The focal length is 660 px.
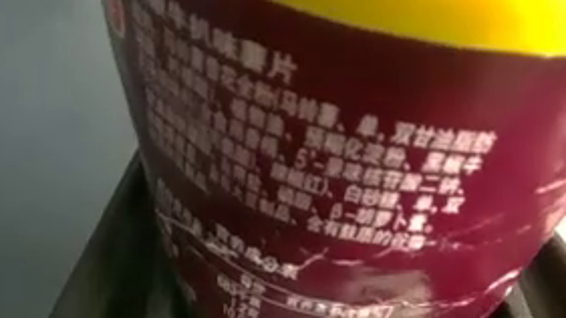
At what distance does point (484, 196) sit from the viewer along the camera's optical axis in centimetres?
5.5

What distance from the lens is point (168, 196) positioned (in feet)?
0.23

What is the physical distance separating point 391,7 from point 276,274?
1.39 inches

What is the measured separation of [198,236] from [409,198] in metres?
0.03

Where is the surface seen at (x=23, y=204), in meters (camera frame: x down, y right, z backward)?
(0.017, -0.097, -0.246)

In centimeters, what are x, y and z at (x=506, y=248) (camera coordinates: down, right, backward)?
(0.9, 2.1, -6.4)

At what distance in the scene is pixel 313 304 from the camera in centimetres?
6.9

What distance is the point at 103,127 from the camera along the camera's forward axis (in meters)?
0.27

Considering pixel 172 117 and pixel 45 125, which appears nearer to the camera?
pixel 172 117

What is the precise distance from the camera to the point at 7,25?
303 mm

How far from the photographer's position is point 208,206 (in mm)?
64

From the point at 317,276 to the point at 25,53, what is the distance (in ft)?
0.86

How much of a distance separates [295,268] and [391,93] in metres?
0.03

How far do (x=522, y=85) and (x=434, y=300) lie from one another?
31 mm

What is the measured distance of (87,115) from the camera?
0.902 feet

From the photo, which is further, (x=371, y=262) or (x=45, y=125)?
(x=45, y=125)

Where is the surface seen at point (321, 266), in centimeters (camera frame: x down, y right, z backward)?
(1.0, 0.4, -6.4)

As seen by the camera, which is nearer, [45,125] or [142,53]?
[142,53]

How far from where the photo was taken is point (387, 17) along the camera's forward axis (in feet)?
0.13

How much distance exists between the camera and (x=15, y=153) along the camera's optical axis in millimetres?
259

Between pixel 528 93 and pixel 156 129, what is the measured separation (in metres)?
0.03
